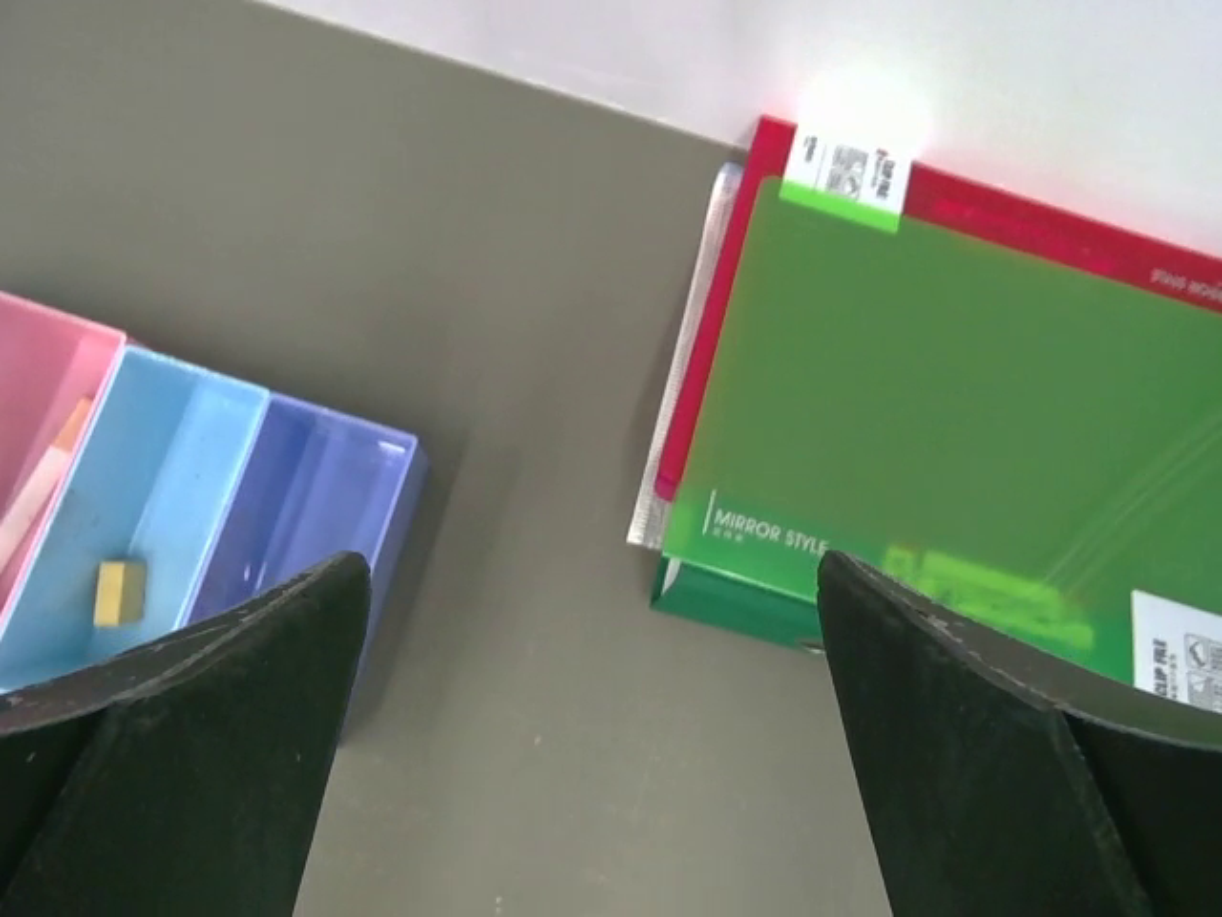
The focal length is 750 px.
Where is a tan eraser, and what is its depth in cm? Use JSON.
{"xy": [121, 577], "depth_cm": 38.2}
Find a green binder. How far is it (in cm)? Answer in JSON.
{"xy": [965, 411], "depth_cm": 38.3}
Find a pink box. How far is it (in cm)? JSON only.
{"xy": [58, 358], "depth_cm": 41.0}
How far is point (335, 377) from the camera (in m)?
0.433
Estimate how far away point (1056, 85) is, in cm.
35.9
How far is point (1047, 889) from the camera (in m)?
0.073
